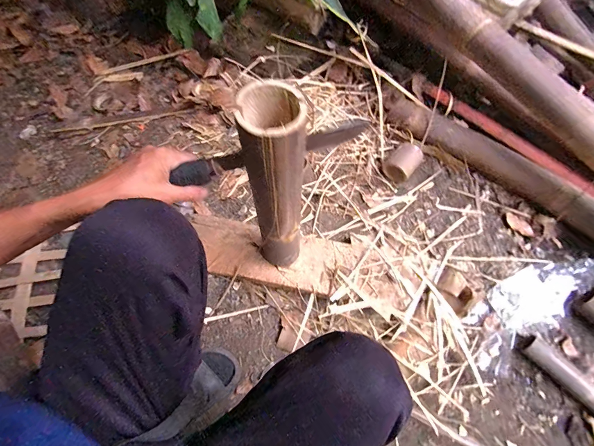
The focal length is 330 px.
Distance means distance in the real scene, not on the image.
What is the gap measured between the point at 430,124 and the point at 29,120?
1.147 metres

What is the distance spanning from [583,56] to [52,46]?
1.614 m

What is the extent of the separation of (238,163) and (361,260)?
0.368 meters

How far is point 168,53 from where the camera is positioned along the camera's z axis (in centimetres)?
105.2

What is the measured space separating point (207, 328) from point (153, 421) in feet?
1.151

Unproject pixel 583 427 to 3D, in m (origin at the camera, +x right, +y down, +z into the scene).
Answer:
(0.557, 0.397, 0.637)

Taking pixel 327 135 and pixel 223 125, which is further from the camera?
pixel 223 125

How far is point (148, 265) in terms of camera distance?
35.0 cm

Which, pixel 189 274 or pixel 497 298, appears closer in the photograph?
pixel 189 274

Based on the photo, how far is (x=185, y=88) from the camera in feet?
3.347

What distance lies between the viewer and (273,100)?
0.381 m

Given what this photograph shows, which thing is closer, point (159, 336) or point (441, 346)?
point (159, 336)

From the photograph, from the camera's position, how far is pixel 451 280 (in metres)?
0.676

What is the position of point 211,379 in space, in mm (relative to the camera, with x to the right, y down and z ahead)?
(-171, 315, 659)

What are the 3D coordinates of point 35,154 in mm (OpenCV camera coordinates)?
(-721, -189, 904)

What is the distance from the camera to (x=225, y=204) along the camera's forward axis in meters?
0.813

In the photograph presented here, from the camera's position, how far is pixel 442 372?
2.100 feet

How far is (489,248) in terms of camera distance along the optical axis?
29.99 inches

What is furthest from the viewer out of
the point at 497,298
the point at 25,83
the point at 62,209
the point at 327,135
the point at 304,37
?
the point at 25,83

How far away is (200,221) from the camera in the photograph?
74.2cm

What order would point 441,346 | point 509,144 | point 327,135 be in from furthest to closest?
point 509,144
point 441,346
point 327,135

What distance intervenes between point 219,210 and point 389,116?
1.653 ft

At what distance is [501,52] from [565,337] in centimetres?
61.2
